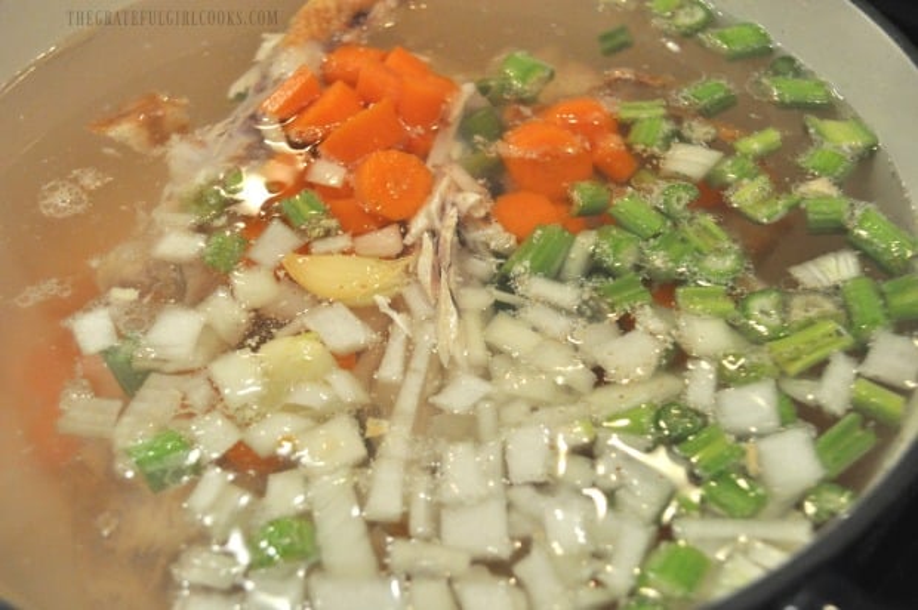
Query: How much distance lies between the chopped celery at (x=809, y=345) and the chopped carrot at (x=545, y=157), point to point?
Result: Around 10.1 centimetres.
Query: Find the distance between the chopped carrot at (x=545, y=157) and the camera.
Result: Around 43.0 centimetres.
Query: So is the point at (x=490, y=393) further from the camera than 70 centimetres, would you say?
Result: No.
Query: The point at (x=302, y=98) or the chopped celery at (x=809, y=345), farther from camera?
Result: The point at (x=302, y=98).
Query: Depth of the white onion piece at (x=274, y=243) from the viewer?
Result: Around 41.7 centimetres.
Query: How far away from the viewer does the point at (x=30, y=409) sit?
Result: Around 38.7 centimetres.
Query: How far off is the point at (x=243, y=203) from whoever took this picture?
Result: Around 43.0 centimetres.
